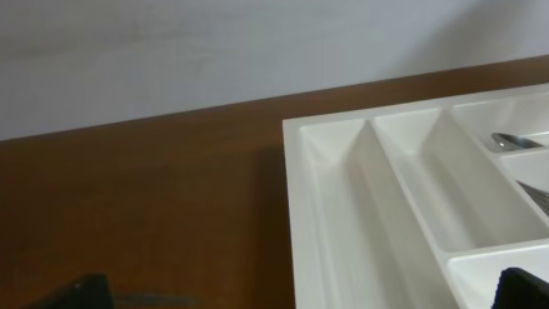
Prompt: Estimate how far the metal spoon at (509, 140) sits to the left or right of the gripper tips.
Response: Right by 22.0 cm

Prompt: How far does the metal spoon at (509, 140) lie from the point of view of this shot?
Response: 43.7 cm

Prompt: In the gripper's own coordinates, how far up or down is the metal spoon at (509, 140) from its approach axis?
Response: Down by 11.2 cm

